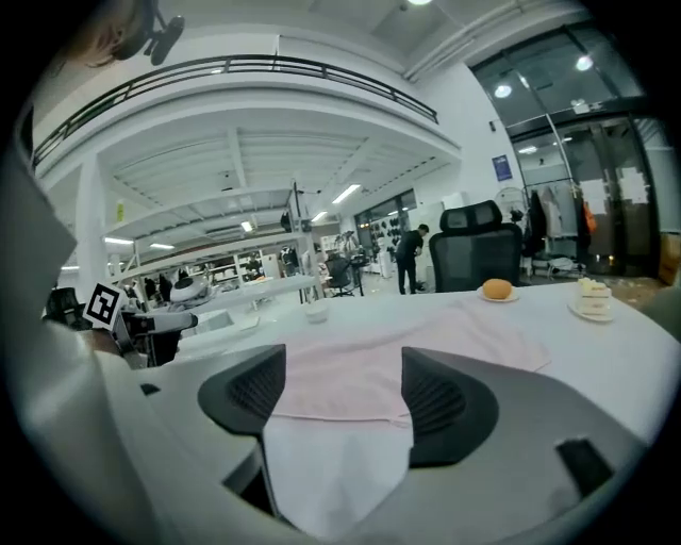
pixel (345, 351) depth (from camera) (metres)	0.4
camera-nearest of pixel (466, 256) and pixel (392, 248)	pixel (466, 256)
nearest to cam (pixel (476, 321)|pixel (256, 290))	pixel (476, 321)
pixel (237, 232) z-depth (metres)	4.3
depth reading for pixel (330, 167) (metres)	3.0
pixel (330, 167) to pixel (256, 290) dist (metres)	2.8
